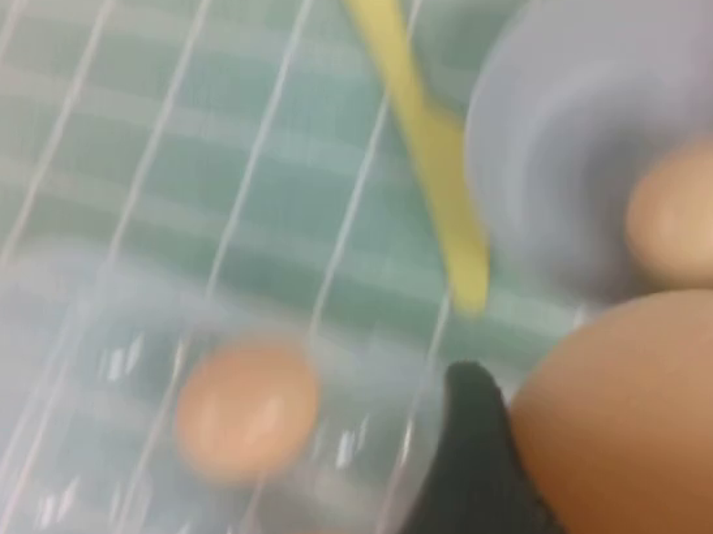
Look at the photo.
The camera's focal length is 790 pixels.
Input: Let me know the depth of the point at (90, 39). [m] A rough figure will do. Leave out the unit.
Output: 0.36
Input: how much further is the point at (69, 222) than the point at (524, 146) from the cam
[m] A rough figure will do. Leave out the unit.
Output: 0.04
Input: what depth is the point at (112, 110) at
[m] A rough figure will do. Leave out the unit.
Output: 0.34
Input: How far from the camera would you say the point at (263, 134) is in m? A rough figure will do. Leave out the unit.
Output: 0.32
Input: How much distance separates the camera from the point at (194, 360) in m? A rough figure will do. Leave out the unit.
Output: 0.31
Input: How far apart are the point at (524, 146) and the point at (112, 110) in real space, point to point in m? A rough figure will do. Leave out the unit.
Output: 0.18
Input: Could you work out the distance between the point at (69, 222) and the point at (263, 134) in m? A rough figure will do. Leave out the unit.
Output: 0.09
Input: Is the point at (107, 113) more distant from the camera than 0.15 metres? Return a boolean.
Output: true
